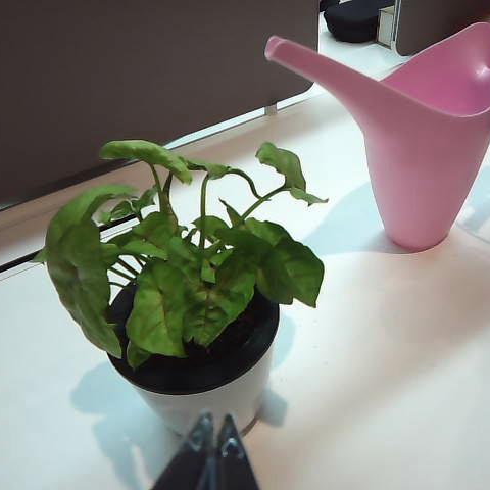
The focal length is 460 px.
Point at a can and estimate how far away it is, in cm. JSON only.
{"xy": [428, 152], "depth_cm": 42.6}
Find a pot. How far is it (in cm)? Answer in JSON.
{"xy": [198, 392], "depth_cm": 30.8}
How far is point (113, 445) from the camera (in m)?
0.41
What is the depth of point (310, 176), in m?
0.71
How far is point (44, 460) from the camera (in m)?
0.41
